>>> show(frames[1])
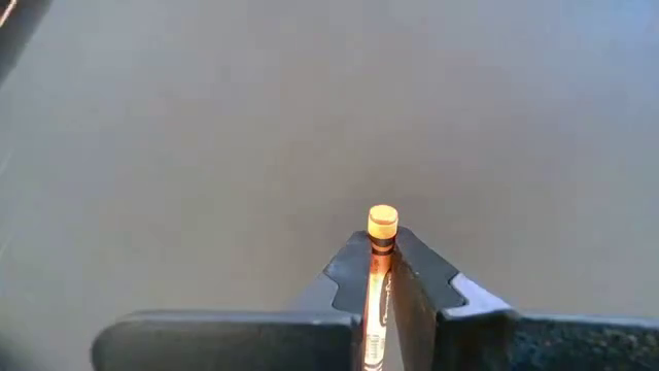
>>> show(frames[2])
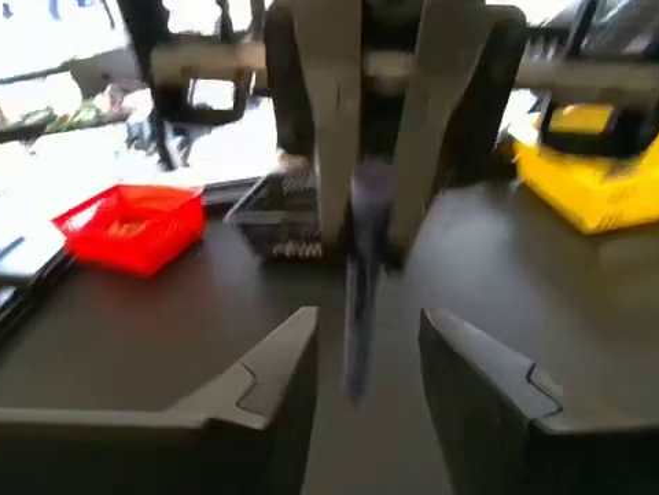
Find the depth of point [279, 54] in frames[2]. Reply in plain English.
Judging by eye, point [279, 54] in frames[2] is 132 millimeters from the camera.

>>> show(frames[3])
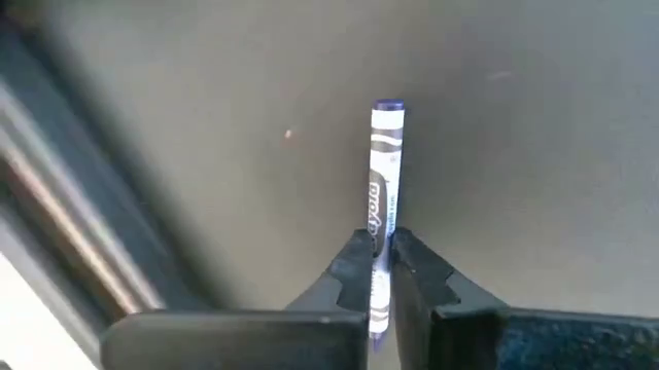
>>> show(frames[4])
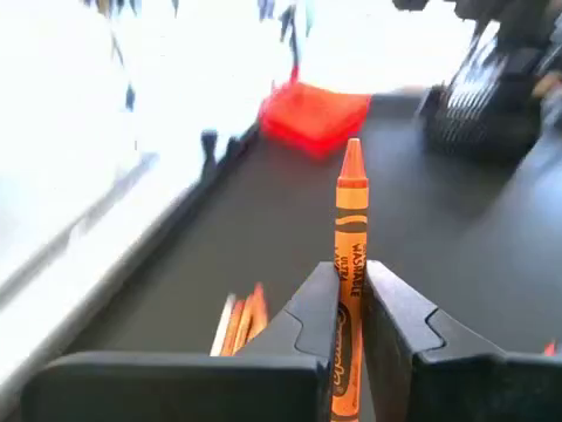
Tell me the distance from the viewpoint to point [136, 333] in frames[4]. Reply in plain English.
The estimated depth of point [136, 333] in frames[4] from the camera is 352 millimeters.

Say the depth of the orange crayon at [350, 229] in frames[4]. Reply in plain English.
The z-distance from the camera to the orange crayon at [350, 229] in frames[4] is 92 millimeters.

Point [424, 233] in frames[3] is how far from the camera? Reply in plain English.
Along the camera's viewing axis, point [424, 233] in frames[3] is 117 millimeters out.

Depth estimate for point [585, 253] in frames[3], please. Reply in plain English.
The estimated depth of point [585, 253] in frames[3] from the camera is 105 millimeters.

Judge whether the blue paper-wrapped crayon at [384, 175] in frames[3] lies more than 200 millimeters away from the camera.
No

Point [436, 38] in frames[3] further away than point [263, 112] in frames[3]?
No

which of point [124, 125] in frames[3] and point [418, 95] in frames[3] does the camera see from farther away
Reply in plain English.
Of point [124, 125] in frames[3] and point [418, 95] in frames[3], the camera is farther from point [124, 125] in frames[3].

